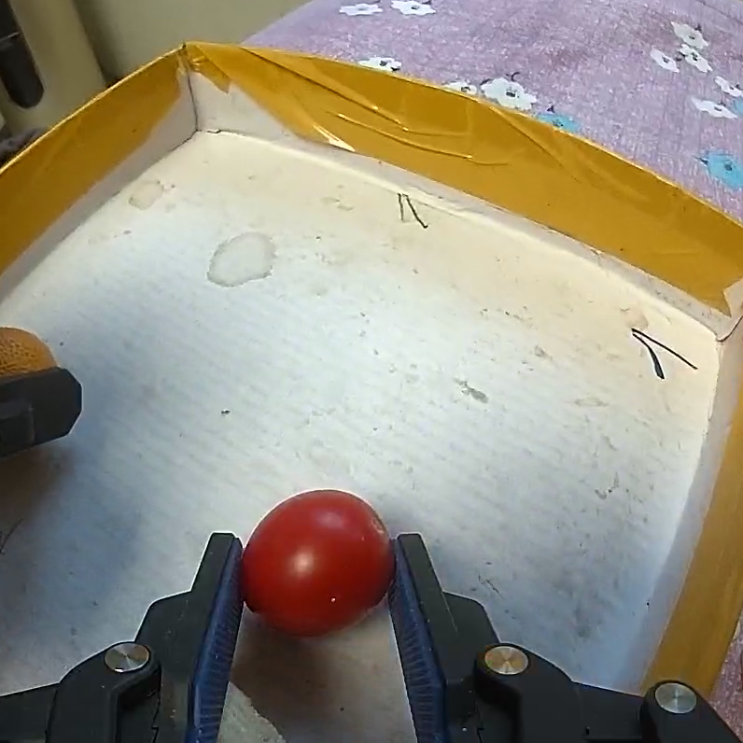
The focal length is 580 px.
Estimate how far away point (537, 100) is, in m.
0.225
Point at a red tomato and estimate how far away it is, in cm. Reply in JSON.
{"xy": [317, 561], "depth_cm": 10.2}
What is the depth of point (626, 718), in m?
0.065
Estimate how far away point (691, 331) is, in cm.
15.1
